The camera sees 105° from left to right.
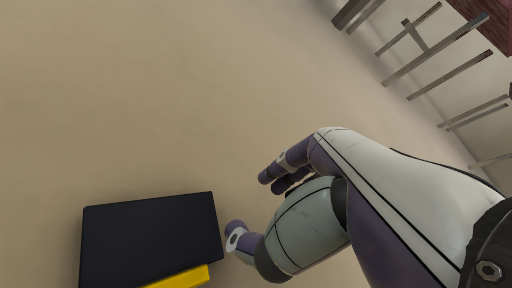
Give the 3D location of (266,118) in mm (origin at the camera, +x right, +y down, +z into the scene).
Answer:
(18, -43, 337)

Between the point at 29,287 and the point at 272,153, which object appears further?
the point at 272,153

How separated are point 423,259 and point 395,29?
3526 mm

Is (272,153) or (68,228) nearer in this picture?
(68,228)

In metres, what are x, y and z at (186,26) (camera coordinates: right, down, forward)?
(-0.117, -0.197, 0.333)

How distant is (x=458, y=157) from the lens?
1445 millimetres

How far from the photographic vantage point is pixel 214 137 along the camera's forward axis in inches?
9.98

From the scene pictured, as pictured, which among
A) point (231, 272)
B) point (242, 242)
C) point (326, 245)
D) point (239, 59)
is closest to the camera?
point (326, 245)

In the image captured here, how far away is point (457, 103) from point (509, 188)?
0.927m

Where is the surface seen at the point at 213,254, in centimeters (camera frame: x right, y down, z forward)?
(-3.5, 9.2, 16.5)

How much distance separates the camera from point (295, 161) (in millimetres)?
150

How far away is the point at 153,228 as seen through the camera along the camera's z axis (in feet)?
0.492

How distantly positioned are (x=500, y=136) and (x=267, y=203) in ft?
9.469

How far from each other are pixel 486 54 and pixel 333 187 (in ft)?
5.581

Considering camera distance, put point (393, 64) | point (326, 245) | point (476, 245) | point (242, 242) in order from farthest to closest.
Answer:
1. point (393, 64)
2. point (242, 242)
3. point (326, 245)
4. point (476, 245)

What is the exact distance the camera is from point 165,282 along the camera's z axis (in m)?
0.131

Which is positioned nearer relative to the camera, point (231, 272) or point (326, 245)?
point (326, 245)

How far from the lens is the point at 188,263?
0.152 meters

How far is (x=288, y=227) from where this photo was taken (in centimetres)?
8.2

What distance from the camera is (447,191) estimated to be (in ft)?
0.164

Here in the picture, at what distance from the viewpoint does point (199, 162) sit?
0.735 feet

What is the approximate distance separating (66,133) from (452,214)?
0.782 ft

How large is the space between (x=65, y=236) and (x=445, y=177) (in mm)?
209
